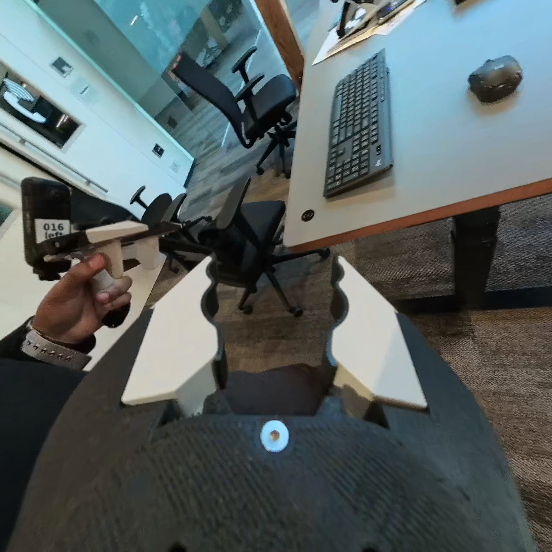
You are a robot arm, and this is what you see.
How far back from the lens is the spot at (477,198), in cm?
35.8 cm
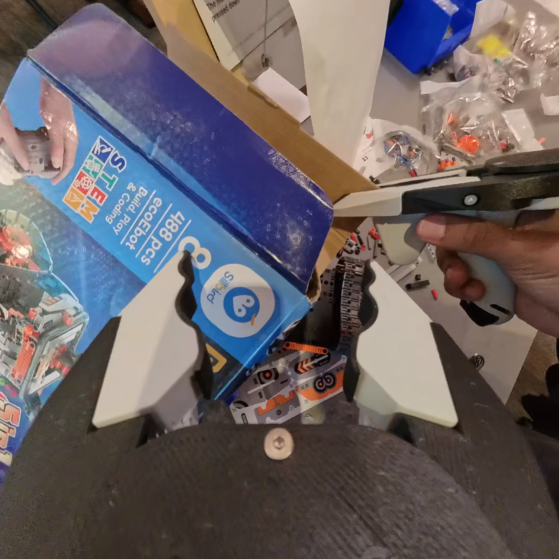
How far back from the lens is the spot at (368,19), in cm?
24.4 cm
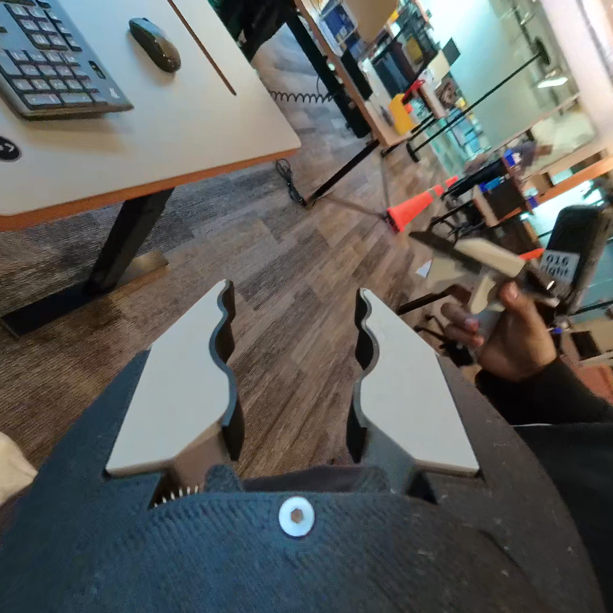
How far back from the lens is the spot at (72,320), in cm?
94.8 cm
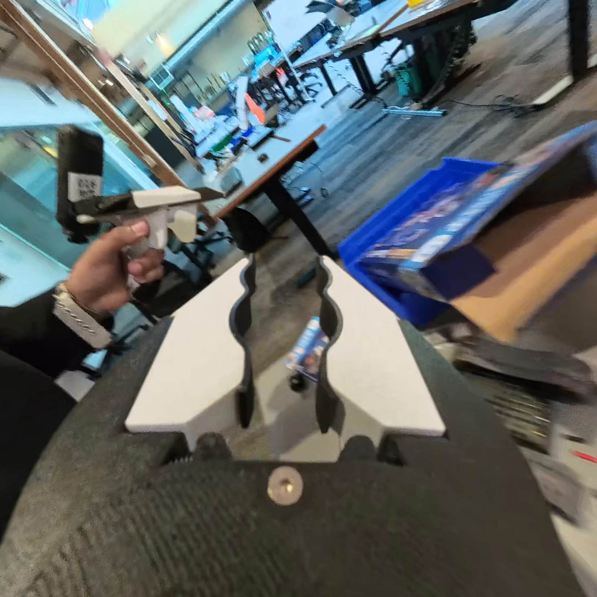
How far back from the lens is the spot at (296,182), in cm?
325.6 cm
